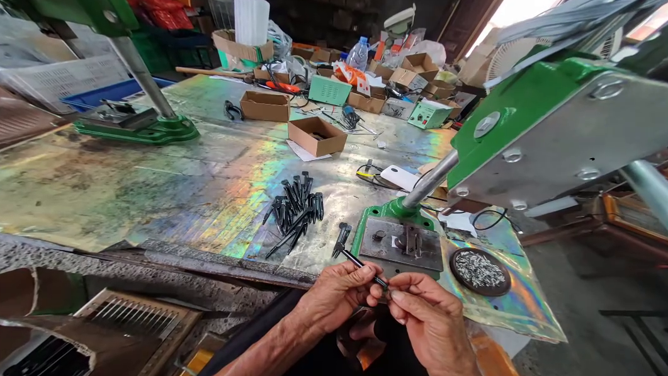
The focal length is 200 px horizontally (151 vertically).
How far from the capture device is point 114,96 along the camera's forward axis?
3.211ft

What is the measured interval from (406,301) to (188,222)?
1.358 feet

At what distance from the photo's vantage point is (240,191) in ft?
1.519

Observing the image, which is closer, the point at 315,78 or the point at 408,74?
the point at 315,78

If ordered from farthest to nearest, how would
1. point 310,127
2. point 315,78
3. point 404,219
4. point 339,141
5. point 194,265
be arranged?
point 315,78, point 310,127, point 339,141, point 404,219, point 194,265

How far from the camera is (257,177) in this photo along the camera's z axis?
1.654 feet

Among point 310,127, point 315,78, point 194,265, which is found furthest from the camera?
point 315,78

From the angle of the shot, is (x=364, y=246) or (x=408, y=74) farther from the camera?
(x=408, y=74)

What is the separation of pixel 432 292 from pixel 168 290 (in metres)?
0.964

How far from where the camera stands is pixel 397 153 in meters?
0.693

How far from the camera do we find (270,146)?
2.001 feet

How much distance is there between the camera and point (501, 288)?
34.5 cm

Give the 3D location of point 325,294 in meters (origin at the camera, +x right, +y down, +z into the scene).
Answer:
(-0.009, 0.154, 0.200)

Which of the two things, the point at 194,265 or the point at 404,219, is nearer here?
the point at 194,265

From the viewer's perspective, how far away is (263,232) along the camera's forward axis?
15.20 inches

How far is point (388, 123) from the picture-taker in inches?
34.40

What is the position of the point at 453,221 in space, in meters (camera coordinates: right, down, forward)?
(0.280, 0.106, 0.451)

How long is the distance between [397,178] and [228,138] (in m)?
0.514

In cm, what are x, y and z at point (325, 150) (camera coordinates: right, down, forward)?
(-2.6, -14.6, 61.9)

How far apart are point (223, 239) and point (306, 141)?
399 millimetres

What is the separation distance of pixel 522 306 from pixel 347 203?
0.429 meters

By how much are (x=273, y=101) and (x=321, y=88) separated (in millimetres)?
255

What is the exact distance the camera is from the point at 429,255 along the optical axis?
1.129 ft
